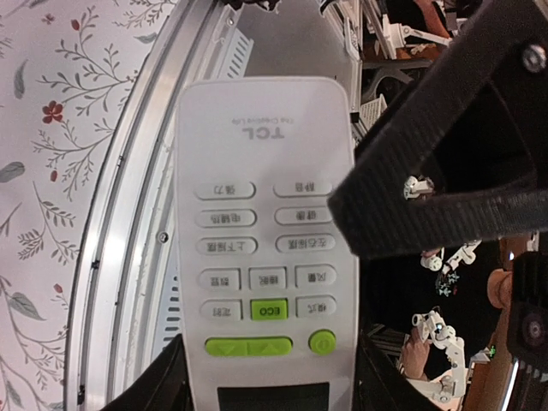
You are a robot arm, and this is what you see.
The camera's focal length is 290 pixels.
dist point column 182, row 234 to point column 330, row 31, in mm?
Answer: 681 millimetres
Next: point column 505, row 170 or point column 50, row 326, which is closer to the camera?
Answer: point column 505, row 170
Where along the depth axis is point column 347, row 342, counting from the camera, in mm?
Answer: 80 millimetres
